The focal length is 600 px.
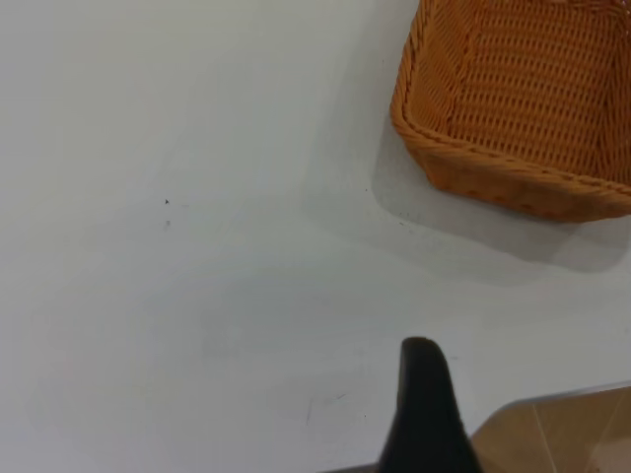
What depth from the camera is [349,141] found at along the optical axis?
1.720 ft

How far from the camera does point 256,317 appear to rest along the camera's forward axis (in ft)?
1.496

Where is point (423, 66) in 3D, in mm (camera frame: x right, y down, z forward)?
(74, -131, 446)

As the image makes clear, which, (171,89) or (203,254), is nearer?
(203,254)

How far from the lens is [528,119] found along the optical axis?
1.669 feet

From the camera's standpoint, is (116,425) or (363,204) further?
(363,204)

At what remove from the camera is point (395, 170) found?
0.509m

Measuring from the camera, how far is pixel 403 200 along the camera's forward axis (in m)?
0.496

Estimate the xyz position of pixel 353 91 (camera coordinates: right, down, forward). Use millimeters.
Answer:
(28, -139, 548)

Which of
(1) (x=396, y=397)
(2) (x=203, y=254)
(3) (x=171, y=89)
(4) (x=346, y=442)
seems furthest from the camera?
(3) (x=171, y=89)

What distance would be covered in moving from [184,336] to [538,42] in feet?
1.292

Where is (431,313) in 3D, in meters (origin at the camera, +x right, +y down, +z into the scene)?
(0.081, 0.052, 0.451)

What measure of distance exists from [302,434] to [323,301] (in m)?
0.099

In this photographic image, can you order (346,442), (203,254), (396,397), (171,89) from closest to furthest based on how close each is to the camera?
1. (396,397)
2. (346,442)
3. (203,254)
4. (171,89)

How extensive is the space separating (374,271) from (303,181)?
3.98 inches

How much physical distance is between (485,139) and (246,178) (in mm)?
202

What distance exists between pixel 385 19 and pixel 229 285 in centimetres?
30.6

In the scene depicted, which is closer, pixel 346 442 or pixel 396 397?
pixel 396 397

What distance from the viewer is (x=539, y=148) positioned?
498 mm

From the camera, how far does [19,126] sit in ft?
1.790

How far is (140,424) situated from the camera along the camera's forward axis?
0.424m

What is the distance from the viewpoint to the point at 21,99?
22.03 inches

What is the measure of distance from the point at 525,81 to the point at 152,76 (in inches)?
13.21
